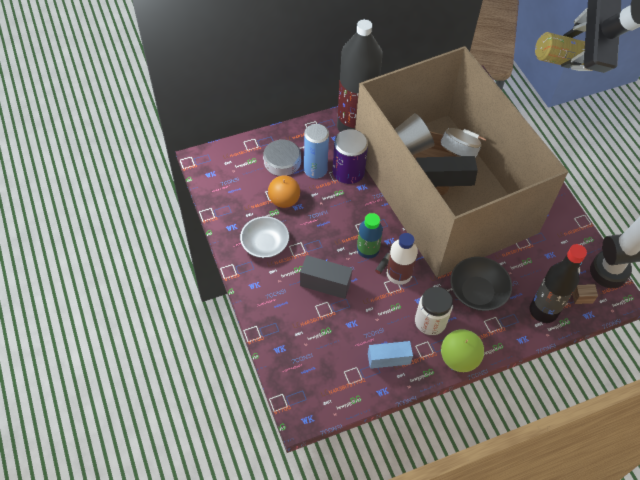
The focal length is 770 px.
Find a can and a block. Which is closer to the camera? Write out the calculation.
Can: pixel (350, 156), depth ≈ 166.1 cm
Block: pixel (390, 354), depth ≈ 148.2 cm
Depths: 148.2 < 166.1
Answer: block
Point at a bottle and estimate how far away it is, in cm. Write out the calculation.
Pixel: (558, 286)
Endpoints: (546, 275), (573, 291)
Size in the image = √((573 − 546)² + (291 − 275)²) = 31 px
Physical size ≈ 5.7 cm
Depth = focal length × physical size / size in the image = 770 × 5.7 / 31 = 141.6 cm
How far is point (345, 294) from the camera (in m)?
1.575
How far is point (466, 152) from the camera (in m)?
1.666
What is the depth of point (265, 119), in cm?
194.3
